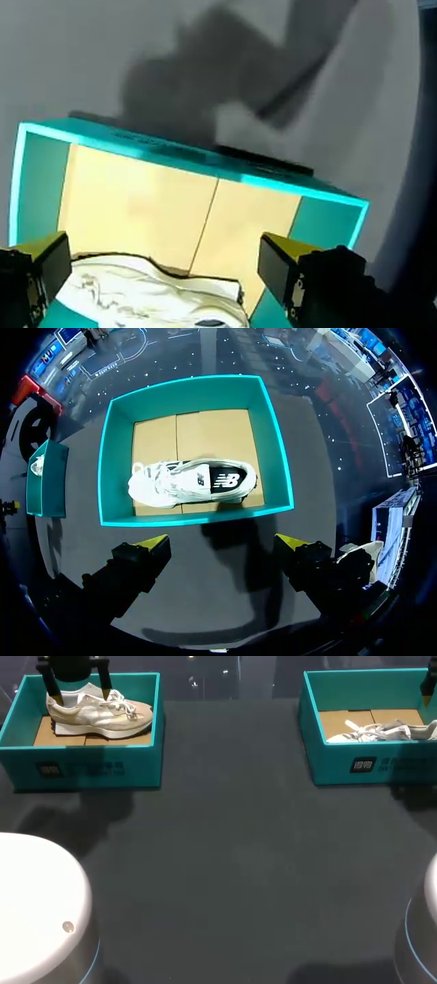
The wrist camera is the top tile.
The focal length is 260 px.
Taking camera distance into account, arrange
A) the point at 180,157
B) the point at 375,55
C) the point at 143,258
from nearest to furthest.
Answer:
the point at 180,157 < the point at 143,258 < the point at 375,55

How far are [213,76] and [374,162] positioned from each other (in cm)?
34.1

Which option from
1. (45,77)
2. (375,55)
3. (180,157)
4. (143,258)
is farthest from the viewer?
(375,55)

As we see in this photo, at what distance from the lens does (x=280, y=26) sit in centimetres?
35.3

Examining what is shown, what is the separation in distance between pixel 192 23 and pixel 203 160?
0.203 metres

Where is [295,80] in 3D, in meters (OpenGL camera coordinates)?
(0.120, 0.123, -0.374)

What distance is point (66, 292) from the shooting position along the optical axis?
0.909 feet

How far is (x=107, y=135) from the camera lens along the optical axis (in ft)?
0.797

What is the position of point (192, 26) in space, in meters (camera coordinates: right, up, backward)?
(-0.031, 0.186, -0.325)

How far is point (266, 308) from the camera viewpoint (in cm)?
40.4

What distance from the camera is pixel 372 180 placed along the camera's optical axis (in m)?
0.448

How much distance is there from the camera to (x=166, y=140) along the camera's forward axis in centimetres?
34.4

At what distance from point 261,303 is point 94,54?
486 mm

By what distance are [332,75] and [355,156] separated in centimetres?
14.6

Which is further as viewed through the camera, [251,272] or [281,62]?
[251,272]

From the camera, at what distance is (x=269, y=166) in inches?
15.13

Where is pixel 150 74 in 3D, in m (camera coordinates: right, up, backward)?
(-0.088, 0.118, -0.324)

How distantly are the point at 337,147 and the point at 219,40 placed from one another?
0.254 metres

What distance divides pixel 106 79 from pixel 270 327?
0.455m

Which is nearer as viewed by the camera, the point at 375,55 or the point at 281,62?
the point at 281,62

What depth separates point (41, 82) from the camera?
290 mm

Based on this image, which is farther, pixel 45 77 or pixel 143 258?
pixel 143 258

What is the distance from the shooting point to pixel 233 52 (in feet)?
1.129
